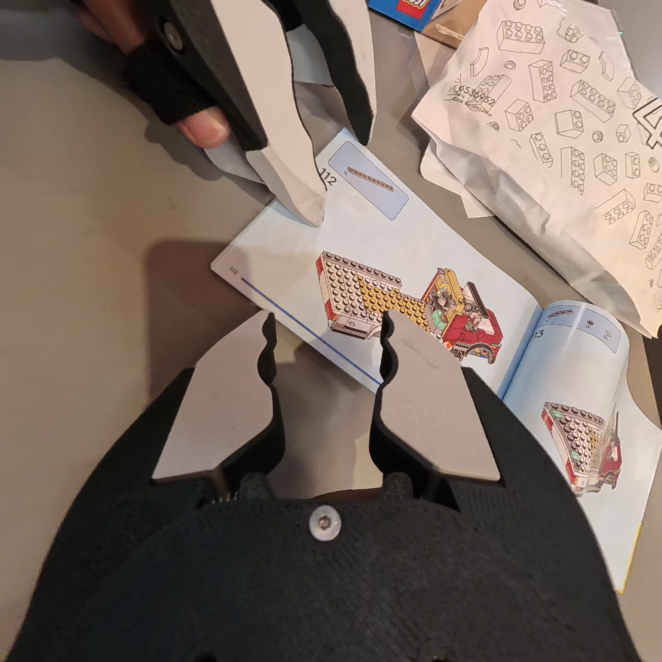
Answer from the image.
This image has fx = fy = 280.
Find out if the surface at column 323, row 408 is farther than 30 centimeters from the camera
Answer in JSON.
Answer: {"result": false}
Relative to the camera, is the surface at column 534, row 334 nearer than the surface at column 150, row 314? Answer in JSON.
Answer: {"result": false}
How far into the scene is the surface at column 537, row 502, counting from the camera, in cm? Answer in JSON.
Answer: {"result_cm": 5.6}
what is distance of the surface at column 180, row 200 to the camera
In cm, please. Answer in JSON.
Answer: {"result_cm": 14.6}
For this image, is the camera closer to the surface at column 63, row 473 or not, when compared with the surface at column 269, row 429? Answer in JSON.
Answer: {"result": false}
